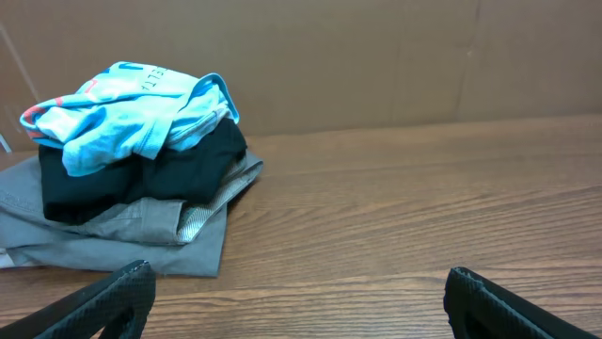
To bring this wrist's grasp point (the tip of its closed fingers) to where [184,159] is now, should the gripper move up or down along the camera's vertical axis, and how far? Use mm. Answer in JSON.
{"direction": "up", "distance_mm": 45}

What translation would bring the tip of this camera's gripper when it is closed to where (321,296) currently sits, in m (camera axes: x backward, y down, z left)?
(-0.191, 0.085, -0.018)

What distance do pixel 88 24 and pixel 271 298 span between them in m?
0.528

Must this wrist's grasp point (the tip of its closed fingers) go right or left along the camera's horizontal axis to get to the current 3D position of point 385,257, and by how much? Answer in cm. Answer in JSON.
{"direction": "right", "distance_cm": 8.9}

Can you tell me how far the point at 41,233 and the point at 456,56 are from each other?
2.235 feet

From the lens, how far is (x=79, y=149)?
287 mm

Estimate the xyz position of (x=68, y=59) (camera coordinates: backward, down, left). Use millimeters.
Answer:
(-522, -190, 405)

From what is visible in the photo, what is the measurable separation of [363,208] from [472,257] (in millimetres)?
134

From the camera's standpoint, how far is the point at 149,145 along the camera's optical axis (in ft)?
0.986

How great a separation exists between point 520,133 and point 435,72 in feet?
0.656

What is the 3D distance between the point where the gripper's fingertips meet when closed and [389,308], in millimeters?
213

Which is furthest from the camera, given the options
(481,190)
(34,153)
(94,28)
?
(34,153)

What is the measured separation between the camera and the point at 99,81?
1.268 feet

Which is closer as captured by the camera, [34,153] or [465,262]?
[465,262]

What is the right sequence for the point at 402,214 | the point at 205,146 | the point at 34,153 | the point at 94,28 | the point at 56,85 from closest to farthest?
the point at 205,146, the point at 402,214, the point at 94,28, the point at 56,85, the point at 34,153

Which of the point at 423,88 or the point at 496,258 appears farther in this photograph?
the point at 423,88

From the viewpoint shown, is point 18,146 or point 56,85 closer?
point 56,85

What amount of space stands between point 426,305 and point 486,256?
3.92 inches

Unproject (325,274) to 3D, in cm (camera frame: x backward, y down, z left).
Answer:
(-30.8, 10.5, -2.3)

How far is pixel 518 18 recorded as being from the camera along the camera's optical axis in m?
0.558

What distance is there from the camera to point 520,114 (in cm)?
65.7

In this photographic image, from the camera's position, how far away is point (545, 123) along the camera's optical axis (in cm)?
61.3

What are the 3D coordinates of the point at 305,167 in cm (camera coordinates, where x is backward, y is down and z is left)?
(-50.0, -0.5, -0.4)

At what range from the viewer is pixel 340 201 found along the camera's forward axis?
0.415 m

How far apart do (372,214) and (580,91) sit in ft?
1.984

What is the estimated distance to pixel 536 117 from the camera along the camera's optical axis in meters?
0.645

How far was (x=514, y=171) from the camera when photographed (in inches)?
18.21
